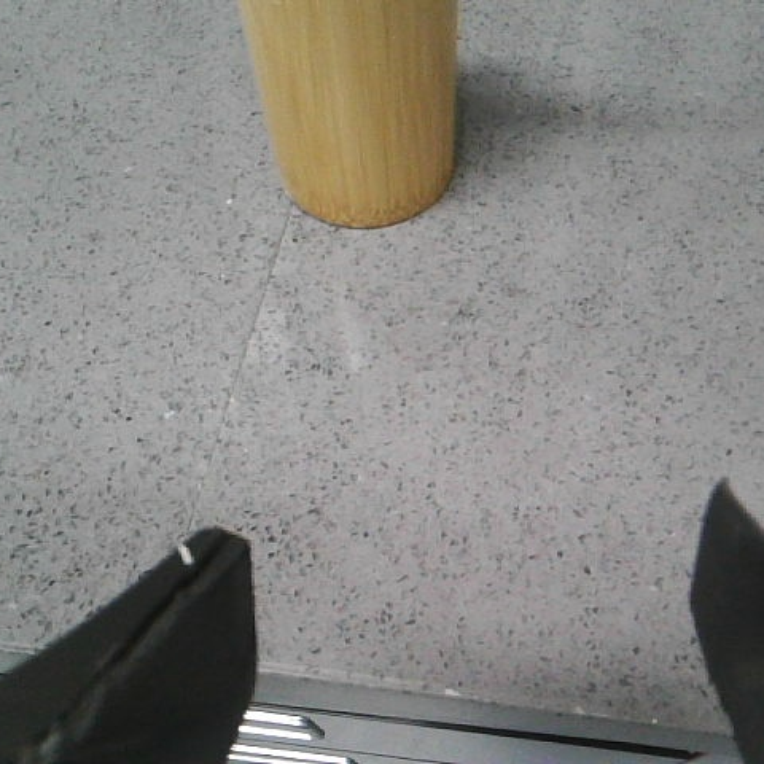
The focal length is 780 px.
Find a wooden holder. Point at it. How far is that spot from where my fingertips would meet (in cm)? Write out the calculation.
Where the fingertips would meet: at (473, 578), depth ≈ 11.7 cm
Wooden holder: at (354, 72), depth ≈ 27.4 cm
Forward = object depth - fingertip depth = 27.4 - 11.7 = 15.7 cm
Right of the fingertips ≈ -3.7 cm
Down from the fingertips ≈ -13.3 cm
Total distance = sqrt(forward^2 + right^2 + down^2) = sqrt(15.7^2 + (-3.7)^2 + (-13.3)^2) = 20.9 cm
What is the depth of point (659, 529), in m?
0.27
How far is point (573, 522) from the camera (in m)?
0.27
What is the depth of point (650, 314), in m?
0.32
